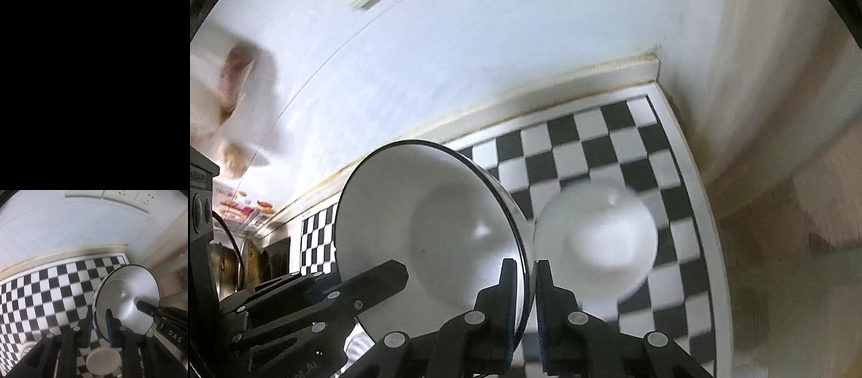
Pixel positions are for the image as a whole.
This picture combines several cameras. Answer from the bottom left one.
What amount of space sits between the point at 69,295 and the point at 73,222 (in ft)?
0.840

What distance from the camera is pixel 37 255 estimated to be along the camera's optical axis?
1.000 ft

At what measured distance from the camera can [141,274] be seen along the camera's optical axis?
0.465 ft

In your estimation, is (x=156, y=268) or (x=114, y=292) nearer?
(x=114, y=292)

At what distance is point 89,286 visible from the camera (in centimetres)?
35.1

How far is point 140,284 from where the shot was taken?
0.494 feet

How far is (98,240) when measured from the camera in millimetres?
350

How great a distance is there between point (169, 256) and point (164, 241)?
63 mm

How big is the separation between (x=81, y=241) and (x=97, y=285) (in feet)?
0.628

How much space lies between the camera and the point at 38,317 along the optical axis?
271 millimetres

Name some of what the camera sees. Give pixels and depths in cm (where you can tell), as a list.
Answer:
- blurred white disc [102,361]
- pale wall [54,233]: 24.0 cm
- black-edged white bowl [129,294]: 16.1 cm

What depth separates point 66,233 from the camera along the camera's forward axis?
0.854 ft

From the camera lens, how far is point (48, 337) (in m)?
0.060

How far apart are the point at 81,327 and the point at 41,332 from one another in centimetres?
29.4

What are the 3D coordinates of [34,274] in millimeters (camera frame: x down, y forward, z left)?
(-43, 313, 255)

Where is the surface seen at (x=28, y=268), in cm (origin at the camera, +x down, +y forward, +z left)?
(-7.3, 31.4, 29.2)

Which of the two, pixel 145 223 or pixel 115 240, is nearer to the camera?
pixel 145 223
